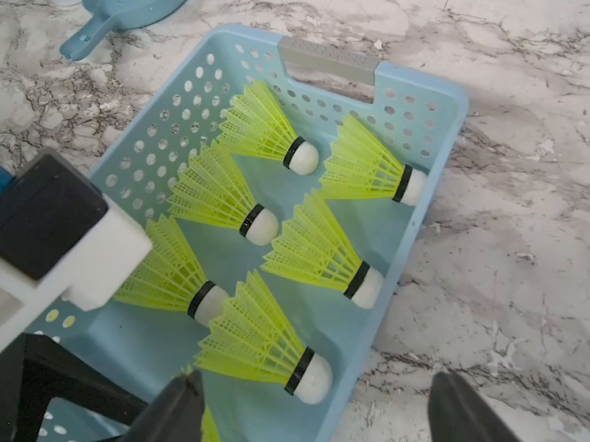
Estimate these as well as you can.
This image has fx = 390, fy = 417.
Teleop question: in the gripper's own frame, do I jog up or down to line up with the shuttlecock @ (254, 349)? down
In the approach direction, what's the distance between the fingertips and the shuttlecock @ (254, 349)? 11.5cm
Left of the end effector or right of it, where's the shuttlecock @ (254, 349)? left
